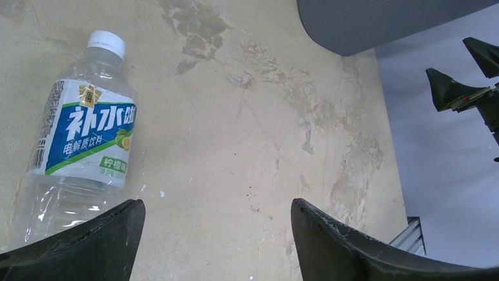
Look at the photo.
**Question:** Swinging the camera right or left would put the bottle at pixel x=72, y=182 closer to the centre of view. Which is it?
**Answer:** left

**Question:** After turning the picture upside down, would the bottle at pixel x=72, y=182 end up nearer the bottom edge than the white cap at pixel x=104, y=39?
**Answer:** no

